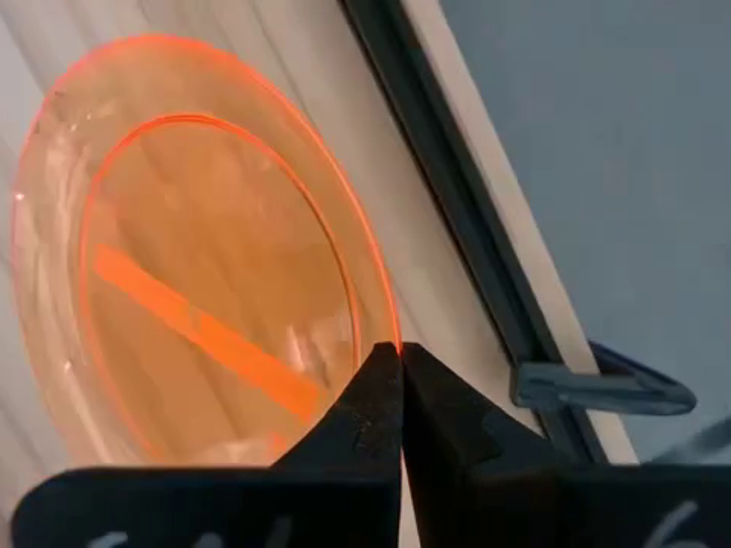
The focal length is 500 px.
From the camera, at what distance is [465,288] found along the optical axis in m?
0.26

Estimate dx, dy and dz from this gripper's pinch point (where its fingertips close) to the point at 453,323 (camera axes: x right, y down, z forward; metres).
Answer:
(0.037, 0.007, 0.148)

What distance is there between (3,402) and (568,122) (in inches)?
47.63

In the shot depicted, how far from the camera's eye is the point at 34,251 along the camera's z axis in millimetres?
226

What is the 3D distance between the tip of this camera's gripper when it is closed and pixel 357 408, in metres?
0.04

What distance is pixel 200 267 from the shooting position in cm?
23.4

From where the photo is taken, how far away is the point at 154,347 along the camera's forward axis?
0.24 meters

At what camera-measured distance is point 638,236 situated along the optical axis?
1225 mm

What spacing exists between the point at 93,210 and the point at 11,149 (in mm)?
44

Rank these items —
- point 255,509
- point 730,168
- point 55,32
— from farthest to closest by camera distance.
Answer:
point 730,168, point 55,32, point 255,509

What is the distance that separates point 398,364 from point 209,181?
17.1 cm

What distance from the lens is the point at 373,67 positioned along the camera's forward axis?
0.24 metres

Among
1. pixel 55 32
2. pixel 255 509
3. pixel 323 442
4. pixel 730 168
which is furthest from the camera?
pixel 730 168

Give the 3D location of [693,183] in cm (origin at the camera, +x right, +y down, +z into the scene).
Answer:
(82.2, -22.7, 123.7)

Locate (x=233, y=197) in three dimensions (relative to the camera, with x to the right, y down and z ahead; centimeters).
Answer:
(-6.3, -3.7, 23.3)

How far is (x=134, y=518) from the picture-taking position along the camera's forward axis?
34mm

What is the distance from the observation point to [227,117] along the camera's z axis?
0.23 metres

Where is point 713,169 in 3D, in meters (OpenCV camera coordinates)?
(0.875, -0.262, 1.242)

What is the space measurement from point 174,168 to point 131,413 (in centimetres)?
12.2

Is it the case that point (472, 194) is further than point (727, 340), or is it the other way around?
point (727, 340)

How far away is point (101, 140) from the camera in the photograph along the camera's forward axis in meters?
0.23

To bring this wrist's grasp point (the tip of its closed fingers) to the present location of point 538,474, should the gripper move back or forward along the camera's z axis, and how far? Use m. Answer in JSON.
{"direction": "back", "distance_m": 0.066}

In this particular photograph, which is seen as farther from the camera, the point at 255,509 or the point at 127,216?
the point at 127,216

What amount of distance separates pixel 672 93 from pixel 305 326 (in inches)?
51.55

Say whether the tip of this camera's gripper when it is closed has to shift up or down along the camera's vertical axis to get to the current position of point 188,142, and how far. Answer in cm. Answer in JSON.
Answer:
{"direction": "up", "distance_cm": 8.1}

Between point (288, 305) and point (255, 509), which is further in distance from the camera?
point (288, 305)

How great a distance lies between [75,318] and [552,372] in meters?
0.24
